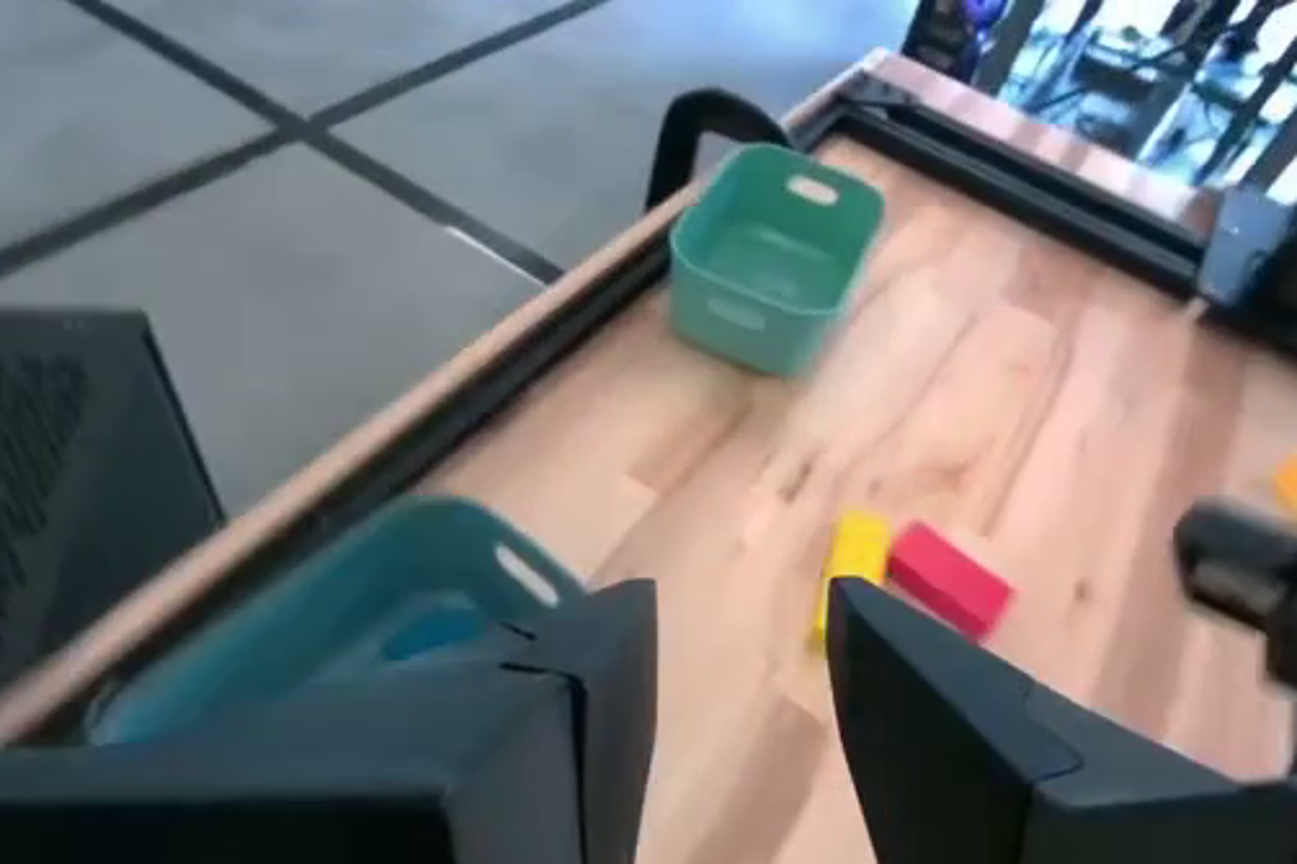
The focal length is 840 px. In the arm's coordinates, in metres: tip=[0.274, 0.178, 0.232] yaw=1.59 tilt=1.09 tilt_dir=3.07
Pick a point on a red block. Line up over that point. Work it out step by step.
Red block: pixel (945, 579)
Where the gripper would land: below the image
Gap right in the image ≈ 0.166 m
Gap up in the image ≈ 0.176 m
Image right, in the arm's axes = (cos(yaw), sin(yaw)) = (cos(1.59), sin(1.59)) = (-0.019, 1.000)
Image up, in the arm's axes = (-sin(yaw), cos(yaw)) = (-1.000, -0.019)
Move = gap right * image right + gap up * image up = 0.166 * (-0.019, 1.000) + 0.176 * (-1.000, -0.019) = (-0.179, 0.163) m
Target = tip + move = (0.274, 0.178) + (-0.179, 0.163) = (0.095, 0.341) m
Distance to move = sqrt((-0.179)^2 + 0.163^2) = 0.242 m
Lined up before the move (within 0.02 m)? 0.242 >= 0.02, so no
